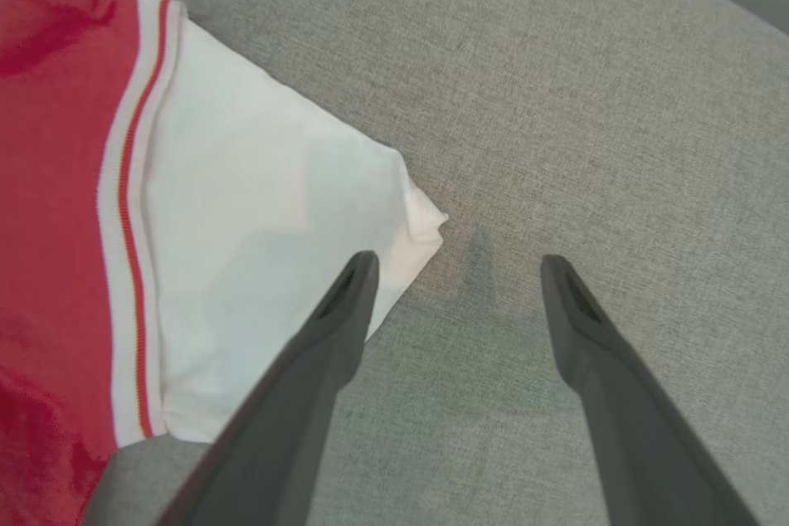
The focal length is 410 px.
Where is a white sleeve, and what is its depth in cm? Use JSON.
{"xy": [280, 192], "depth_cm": 14.9}
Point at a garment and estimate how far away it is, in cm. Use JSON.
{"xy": [150, 201], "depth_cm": 14.3}
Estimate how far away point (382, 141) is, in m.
0.155
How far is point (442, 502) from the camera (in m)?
0.170
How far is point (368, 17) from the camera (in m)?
0.153
